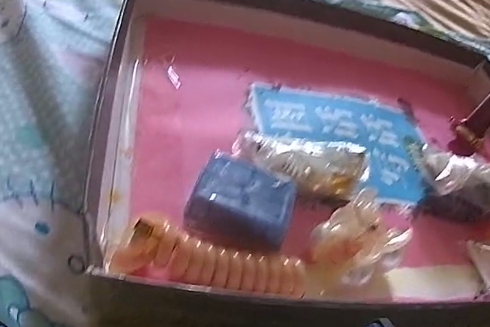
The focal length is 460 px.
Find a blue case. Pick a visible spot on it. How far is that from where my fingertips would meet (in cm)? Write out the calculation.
Where the fingertips would meet: pixel (183, 325), depth ≈ 13.1 cm
Blue case: pixel (241, 208), depth ≈ 18.1 cm
Forward = object depth - fingertip depth = 18.1 - 13.1 = 5.0 cm
Right of the fingertips ≈ 2.3 cm
Down from the fingertips ≈ -3.4 cm
Total distance = √(forward² + right² + down²) = √(5.0² + 2.3² + (-3.4)²) = 6.5 cm
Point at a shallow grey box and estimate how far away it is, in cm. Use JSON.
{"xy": [340, 308], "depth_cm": 15.2}
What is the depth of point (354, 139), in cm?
25.3
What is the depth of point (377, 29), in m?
0.304
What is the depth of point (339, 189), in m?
0.210
